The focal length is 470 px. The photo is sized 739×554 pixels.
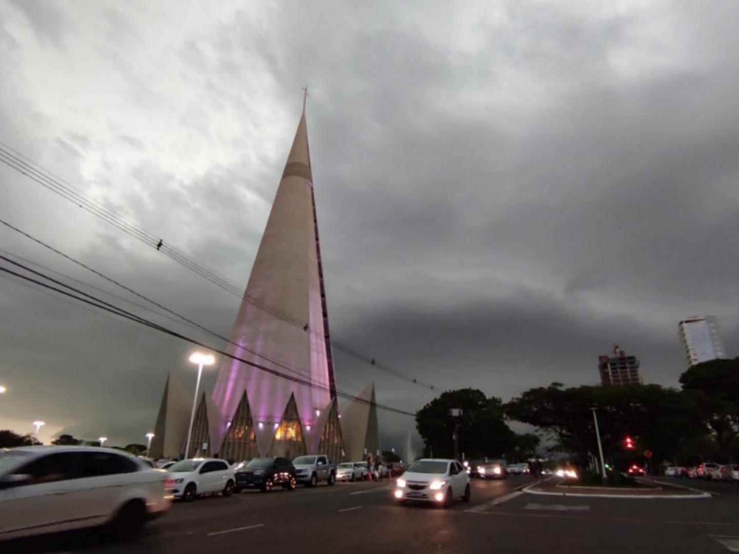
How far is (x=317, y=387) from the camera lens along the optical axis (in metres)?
48.0

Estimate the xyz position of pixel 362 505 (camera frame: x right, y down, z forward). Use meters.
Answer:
(-0.22, 6.94, 14.29)

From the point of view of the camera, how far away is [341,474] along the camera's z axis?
115 ft

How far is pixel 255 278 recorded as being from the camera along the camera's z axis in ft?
196

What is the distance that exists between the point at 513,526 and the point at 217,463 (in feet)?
43.1

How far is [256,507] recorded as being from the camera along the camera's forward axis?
44.6 ft

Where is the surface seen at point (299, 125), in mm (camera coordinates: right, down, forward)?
(-11060, -23908, 74496)

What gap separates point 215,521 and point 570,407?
102ft

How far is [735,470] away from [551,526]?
3728 cm

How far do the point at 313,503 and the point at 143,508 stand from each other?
23.6 ft

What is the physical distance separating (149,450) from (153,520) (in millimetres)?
47329

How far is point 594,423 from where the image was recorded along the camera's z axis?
3561 cm

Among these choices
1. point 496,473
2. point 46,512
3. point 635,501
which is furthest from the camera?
point 496,473

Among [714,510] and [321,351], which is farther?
[321,351]

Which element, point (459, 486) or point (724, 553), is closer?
point (724, 553)

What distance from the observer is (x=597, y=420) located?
115 ft

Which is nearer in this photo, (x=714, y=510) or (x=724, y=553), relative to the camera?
(x=724, y=553)

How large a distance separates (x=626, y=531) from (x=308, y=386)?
1756 inches

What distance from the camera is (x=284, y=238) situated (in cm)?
6168

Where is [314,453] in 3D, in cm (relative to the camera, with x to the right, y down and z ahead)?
(-573, 1840, 4908)

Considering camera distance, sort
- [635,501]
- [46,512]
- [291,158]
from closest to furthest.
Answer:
[46,512], [635,501], [291,158]

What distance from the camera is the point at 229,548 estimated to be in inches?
279

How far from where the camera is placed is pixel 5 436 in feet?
199
